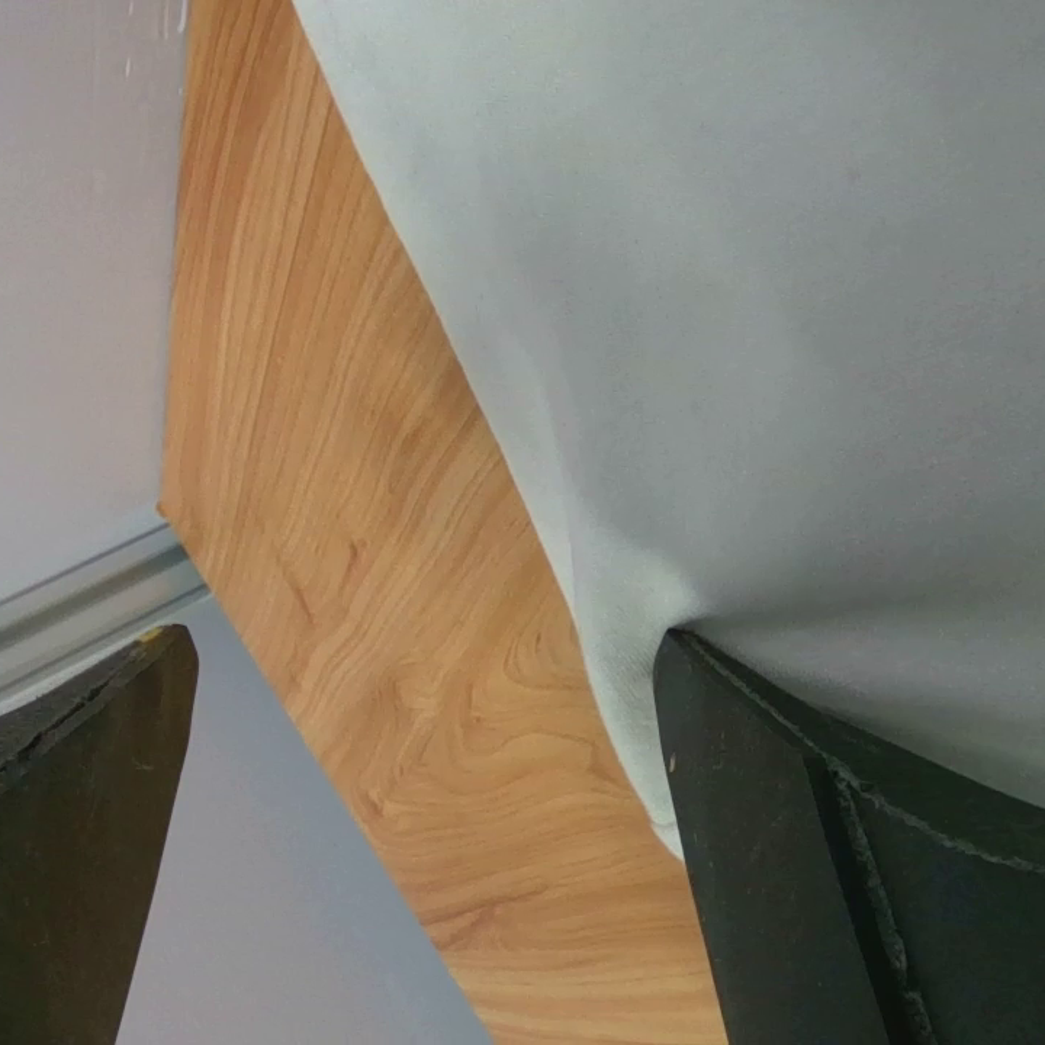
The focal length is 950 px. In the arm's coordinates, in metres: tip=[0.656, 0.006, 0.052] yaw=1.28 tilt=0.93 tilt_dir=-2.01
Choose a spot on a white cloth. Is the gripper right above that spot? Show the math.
White cloth: at (881, 263)
Spot straight below the gripper: (565, 574)
Offset right in the image ≈ 0.032 m
Offset up in the image ≈ 0.070 m
Image right, in the arm's axes = (cos(yaw), sin(yaw)) = (cos(1.28), sin(1.28)) = (0.287, 0.958)
Image up, in the arm's axes = (-sin(yaw), cos(yaw)) = (-0.958, 0.287)
Move = offset right · image right + offset up · image up = 0.032 · (0.287, 0.958) + 0.070 · (-0.958, 0.287) = (-0.058, 0.051) m
New position = tip + move = (0.656, 0.006) + (-0.058, 0.051) = (0.598, 0.057) m
Length of the move = √((-0.058)² + 0.051²) = 0.077 m
Lined up (within 0.02 m)? 0.077 ≥ 0.02, so no
